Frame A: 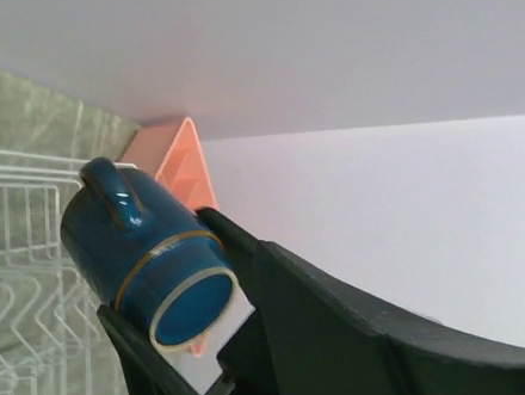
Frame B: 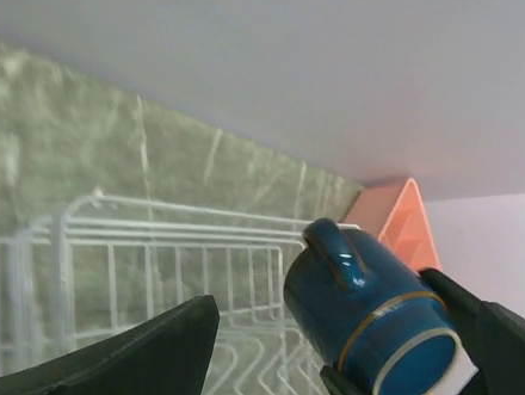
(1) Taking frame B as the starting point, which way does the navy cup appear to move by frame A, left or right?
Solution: Left.
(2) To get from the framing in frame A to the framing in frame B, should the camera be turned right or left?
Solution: Left.
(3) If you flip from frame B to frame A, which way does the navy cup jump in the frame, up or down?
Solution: Up.
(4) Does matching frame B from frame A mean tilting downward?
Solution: No.
